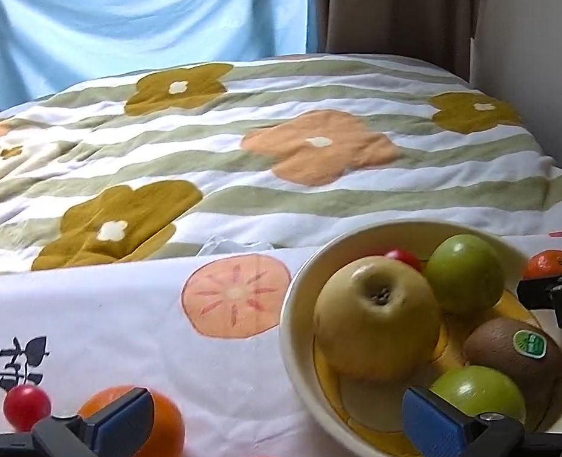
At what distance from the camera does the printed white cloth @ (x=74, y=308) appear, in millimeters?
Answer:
Around 315 mm
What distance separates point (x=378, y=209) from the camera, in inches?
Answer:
Around 27.1 in
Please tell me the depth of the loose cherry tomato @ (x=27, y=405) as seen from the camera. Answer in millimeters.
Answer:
Around 226 mm
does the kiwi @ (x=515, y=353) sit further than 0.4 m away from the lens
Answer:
No
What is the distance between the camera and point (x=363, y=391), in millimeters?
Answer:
Around 245 mm
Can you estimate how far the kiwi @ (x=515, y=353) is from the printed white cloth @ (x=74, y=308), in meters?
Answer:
Around 0.304 m
